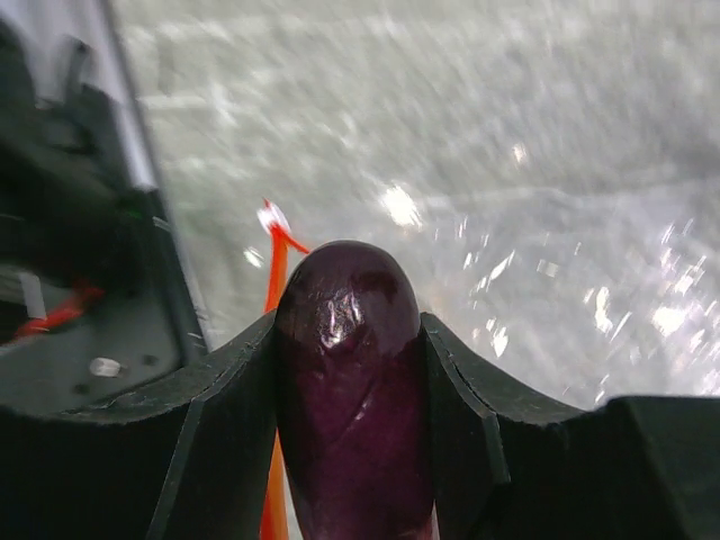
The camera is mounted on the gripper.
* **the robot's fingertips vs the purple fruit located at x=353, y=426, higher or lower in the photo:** Higher.
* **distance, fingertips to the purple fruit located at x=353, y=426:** 4.4 centimeters.
